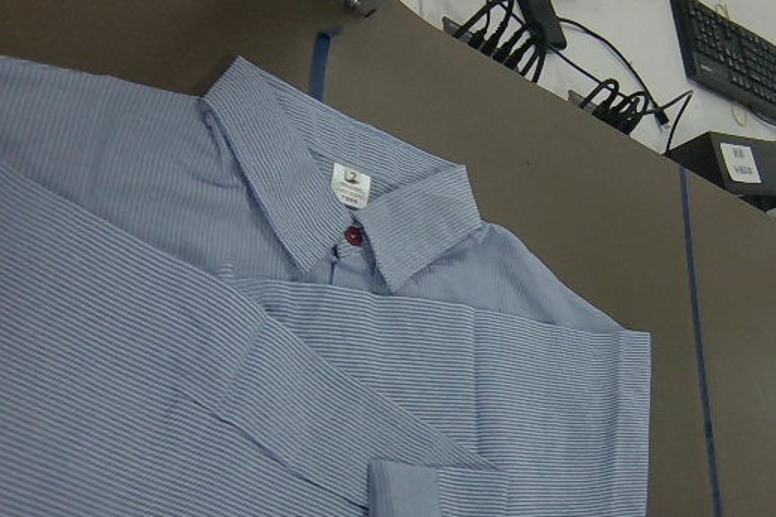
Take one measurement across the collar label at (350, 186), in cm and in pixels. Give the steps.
Actual size ≈ 2.4 cm
Edge pixels: (332, 181), (369, 193)
Size in pixels = √((369 - 332)² + (193 - 181)²) = 39 px
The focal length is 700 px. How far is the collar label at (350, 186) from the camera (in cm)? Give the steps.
Depth = focal length · actual size / size in pixels = 700 · 2.4 / 39 = 43.1 cm
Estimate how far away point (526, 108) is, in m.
0.566
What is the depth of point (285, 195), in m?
0.403
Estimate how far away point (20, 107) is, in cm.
32.5
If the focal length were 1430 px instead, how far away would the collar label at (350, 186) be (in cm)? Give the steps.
Depth = focal length · actual size / size in pixels = 1430 · 2.4 / 39 = 88.0 cm
